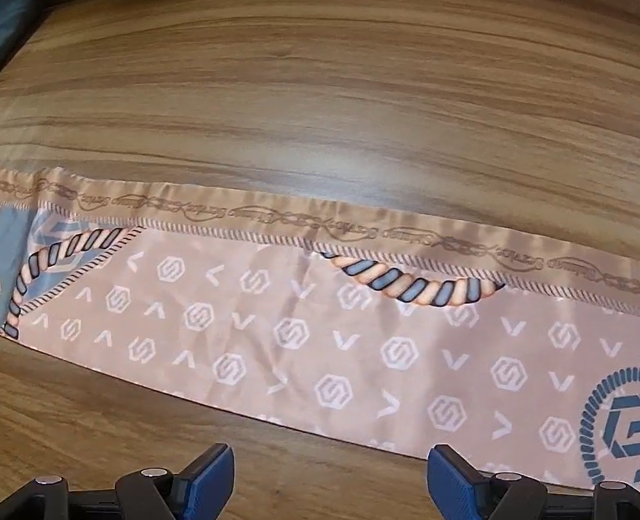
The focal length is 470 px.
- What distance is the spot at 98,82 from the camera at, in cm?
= 41.0
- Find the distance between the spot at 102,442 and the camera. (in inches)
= 9.2
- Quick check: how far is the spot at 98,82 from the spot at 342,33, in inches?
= 9.1
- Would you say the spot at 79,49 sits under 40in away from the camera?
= Yes
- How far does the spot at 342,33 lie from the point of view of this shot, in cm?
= 38.3
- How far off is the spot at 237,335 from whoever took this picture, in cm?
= 25.3
